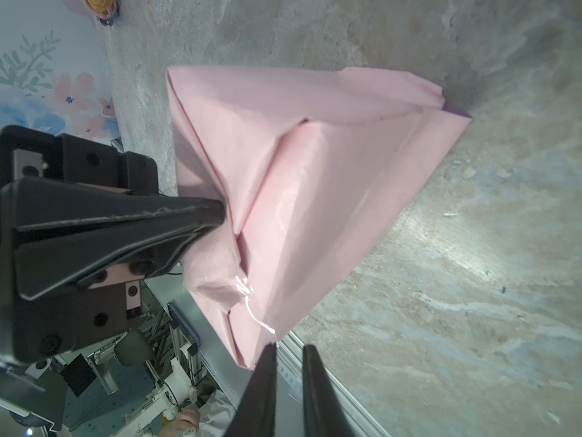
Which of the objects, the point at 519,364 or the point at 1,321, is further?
the point at 519,364

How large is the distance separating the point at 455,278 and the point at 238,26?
26.9 cm

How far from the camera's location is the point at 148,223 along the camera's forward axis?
9.1 cm

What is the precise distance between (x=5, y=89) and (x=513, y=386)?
0.783 metres

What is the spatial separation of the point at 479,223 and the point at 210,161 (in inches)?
6.52

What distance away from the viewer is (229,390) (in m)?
0.708

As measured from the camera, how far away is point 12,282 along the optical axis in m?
0.095

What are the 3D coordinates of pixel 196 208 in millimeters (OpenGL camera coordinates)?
(-36, 3, -92)

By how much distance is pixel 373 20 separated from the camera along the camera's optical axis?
0.505ft

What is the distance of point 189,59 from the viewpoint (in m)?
0.287

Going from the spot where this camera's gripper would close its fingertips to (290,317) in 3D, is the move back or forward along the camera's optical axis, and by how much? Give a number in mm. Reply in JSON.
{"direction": "forward", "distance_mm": 26}

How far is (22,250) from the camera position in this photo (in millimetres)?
95

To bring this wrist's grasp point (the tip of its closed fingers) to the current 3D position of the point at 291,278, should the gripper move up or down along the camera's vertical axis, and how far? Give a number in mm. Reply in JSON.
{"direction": "up", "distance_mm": 28}

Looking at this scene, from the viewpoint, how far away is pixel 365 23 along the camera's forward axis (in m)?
0.157

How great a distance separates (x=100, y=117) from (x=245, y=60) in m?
0.517

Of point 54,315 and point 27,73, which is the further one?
point 27,73

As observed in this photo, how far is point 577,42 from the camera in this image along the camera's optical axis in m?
0.108

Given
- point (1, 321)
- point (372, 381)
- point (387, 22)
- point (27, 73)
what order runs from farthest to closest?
point (27, 73) → point (372, 381) → point (387, 22) → point (1, 321)

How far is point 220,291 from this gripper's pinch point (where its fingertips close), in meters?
0.046

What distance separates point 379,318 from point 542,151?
0.571 ft

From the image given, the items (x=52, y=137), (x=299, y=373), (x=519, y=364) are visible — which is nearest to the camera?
(x=52, y=137)

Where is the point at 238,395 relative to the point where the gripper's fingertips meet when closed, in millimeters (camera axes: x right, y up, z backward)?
(-140, -400, -570)

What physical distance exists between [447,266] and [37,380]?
1.005 meters

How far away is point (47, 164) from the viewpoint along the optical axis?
0.123 metres

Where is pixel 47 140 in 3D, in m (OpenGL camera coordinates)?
(-0.122, 0.037, -0.121)

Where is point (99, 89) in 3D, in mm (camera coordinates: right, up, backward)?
(-417, 263, -530)

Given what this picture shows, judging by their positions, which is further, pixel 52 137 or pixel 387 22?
pixel 387 22
